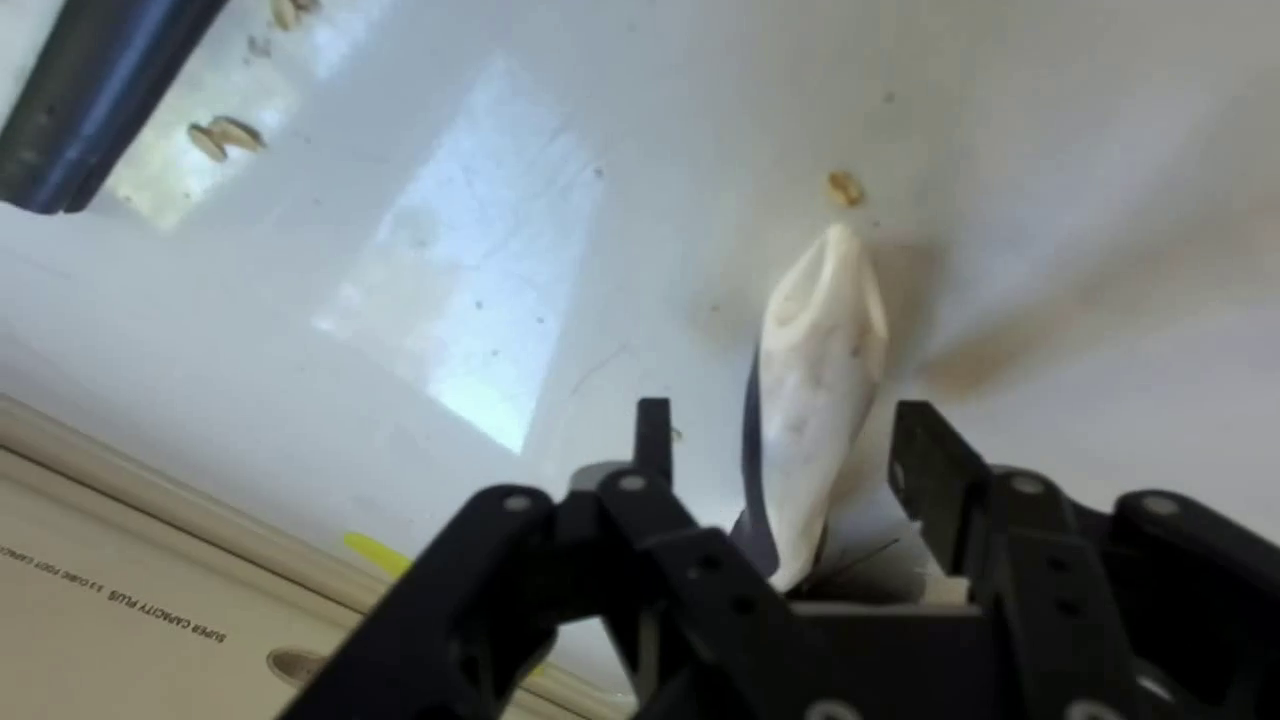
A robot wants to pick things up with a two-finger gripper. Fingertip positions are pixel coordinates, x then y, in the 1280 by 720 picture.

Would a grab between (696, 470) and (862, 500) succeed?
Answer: Yes

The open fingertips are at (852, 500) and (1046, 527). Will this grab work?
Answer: No

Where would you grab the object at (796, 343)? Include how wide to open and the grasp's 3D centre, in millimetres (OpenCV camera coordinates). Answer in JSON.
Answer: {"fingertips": [[700, 389], [893, 423]], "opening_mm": 47, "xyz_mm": [37, 11, 180]}

